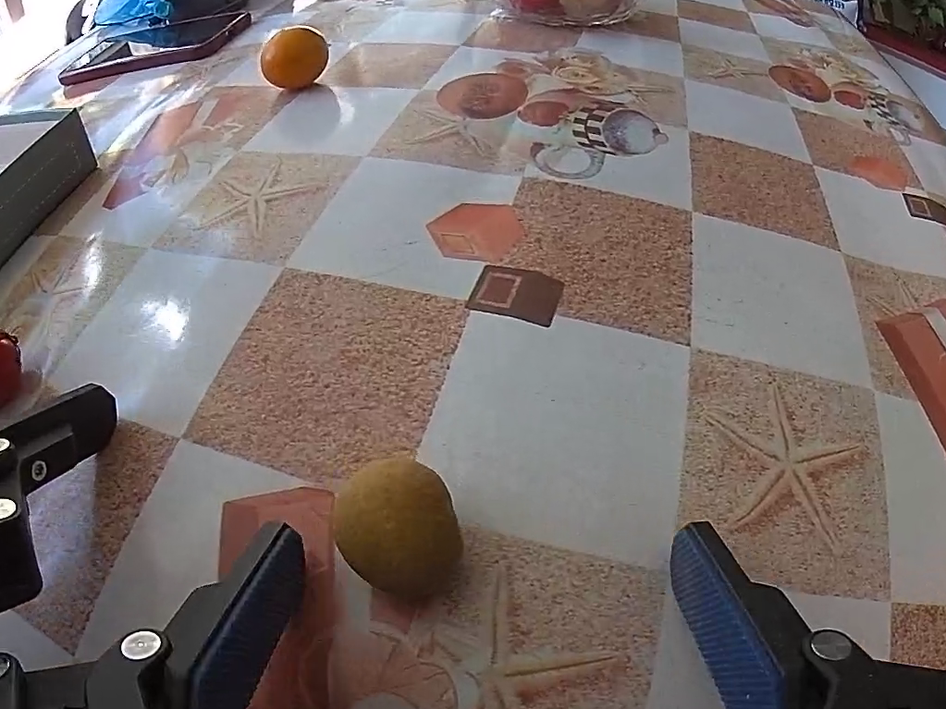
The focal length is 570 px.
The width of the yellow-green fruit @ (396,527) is 2.4 centimetres.
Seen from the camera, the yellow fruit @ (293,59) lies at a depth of 23.6 centimetres.
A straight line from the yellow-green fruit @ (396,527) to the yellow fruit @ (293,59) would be 23.9 centimetres long.
